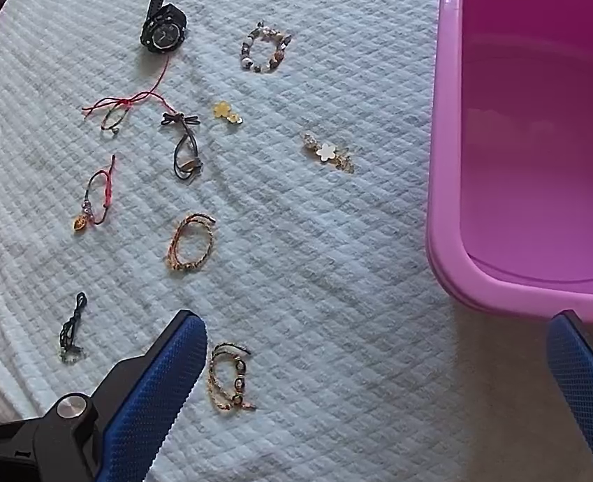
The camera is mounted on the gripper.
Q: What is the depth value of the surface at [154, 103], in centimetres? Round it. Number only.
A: 51
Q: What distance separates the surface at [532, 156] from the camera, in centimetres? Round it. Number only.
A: 37
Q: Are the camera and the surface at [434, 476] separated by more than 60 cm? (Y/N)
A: N.
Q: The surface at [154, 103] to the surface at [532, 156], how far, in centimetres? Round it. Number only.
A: 45
